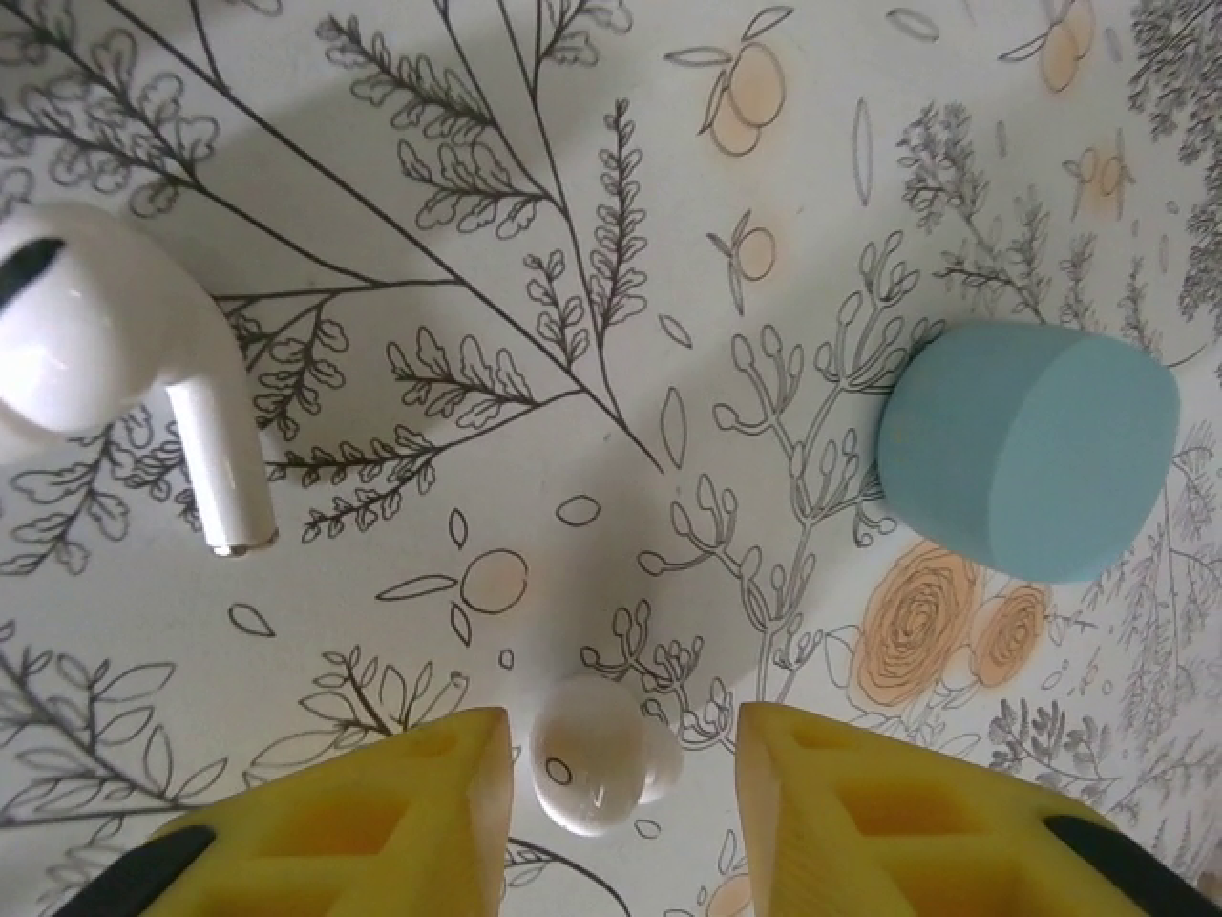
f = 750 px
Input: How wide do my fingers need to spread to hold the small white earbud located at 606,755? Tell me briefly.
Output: Roughly 1.8 centimetres.
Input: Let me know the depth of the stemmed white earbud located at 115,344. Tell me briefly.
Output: Close to 5.4 centimetres.
